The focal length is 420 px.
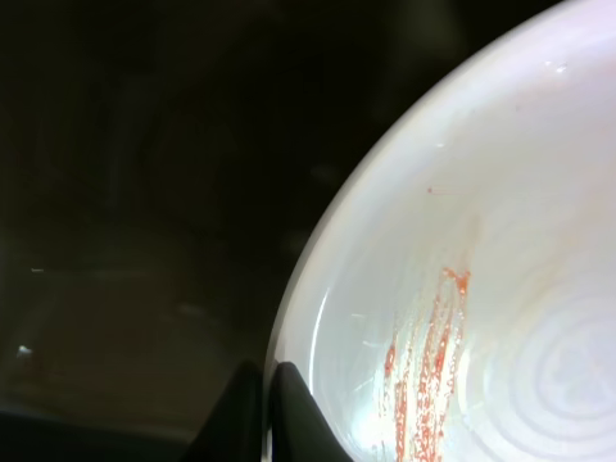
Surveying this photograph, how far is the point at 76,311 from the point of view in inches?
5.04

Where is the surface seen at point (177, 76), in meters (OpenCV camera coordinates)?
(-0.034, -0.040, 0.106)

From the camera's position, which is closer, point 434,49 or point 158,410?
point 434,49

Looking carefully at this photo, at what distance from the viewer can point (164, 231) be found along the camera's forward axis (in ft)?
0.39

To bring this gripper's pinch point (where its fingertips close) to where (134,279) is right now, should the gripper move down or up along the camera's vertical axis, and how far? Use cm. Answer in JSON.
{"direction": "up", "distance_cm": 2.0}

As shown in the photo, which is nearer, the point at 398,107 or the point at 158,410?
the point at 398,107

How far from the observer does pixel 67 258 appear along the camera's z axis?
12.2cm

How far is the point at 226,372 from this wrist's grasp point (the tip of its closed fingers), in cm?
4.7

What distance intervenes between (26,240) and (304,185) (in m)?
0.09

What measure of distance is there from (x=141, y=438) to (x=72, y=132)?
0.356ft

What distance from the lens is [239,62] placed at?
105 millimetres

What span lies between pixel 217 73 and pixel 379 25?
0.04 m

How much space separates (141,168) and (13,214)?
4.4 centimetres

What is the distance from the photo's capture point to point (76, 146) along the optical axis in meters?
0.11

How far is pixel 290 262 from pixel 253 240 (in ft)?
0.04

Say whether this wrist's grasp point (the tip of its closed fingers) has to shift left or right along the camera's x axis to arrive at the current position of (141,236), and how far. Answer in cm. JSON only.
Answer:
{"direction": "left", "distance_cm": 4.0}

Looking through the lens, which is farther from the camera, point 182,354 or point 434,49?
point 182,354

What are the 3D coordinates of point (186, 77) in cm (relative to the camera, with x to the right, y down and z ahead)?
(-3.2, -4.0, 10.6)

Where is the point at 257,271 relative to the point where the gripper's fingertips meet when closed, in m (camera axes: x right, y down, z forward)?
(-0.005, -0.022, 0.030)

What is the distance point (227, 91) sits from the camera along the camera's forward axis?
0.11 m

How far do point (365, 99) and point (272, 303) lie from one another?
0.212ft

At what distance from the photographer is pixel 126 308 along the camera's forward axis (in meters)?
0.13

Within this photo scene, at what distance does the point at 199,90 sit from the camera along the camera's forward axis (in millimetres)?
107

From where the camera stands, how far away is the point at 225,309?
0.13m

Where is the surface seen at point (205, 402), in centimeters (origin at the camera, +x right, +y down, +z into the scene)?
(-3.5, 5.9, 14.0)
